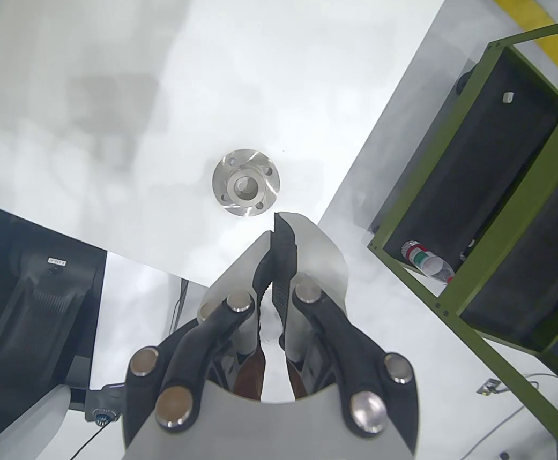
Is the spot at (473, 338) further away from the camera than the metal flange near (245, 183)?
yes
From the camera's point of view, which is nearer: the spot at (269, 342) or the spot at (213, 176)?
spot at (213, 176)
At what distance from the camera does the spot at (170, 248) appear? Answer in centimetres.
23.5
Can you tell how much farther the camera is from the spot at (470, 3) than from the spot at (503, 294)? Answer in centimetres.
15.1
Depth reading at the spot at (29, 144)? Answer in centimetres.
19.2
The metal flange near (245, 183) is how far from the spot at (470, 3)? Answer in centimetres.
103.6
